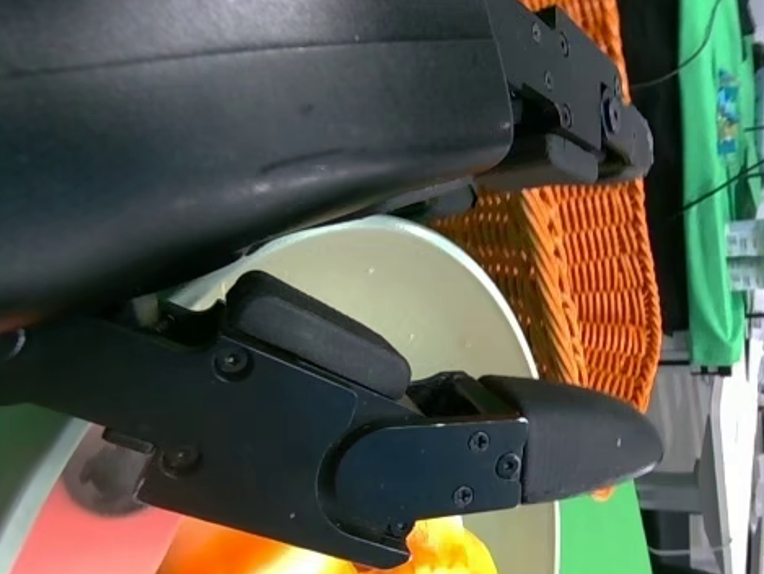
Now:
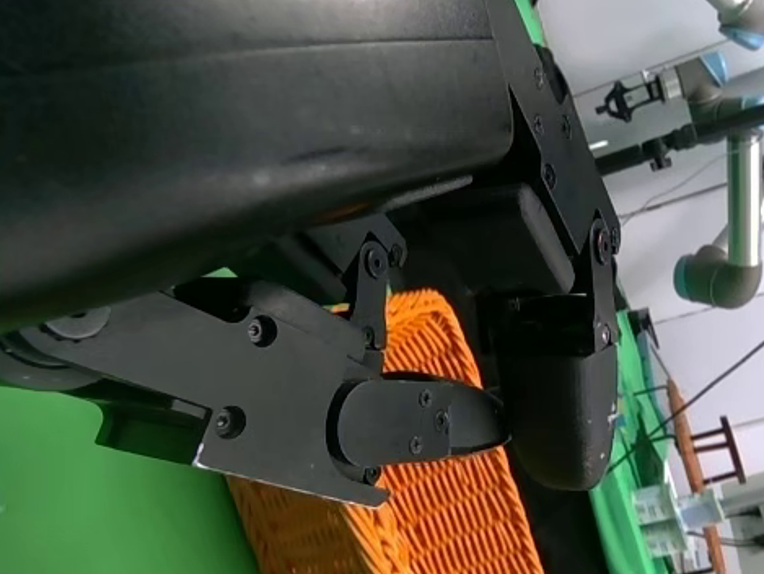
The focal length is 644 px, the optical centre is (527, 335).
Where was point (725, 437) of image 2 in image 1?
out of view
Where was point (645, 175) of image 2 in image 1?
out of view
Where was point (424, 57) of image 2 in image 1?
moved
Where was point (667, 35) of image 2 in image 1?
out of view
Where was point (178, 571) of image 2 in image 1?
hidden
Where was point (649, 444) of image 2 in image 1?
[746, 180]
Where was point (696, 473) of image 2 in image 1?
out of view
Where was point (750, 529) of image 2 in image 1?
out of view
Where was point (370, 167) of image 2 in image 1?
on the gripper
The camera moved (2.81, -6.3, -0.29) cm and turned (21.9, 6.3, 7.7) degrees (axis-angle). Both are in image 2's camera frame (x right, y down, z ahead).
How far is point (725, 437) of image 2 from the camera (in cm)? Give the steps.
Same point in image 1: out of view, so can't triangulate
Depth ≈ 113.5 cm
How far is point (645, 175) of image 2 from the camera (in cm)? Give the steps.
Same point in image 1: out of view, so can't triangulate
Depth ≈ 182.4 cm
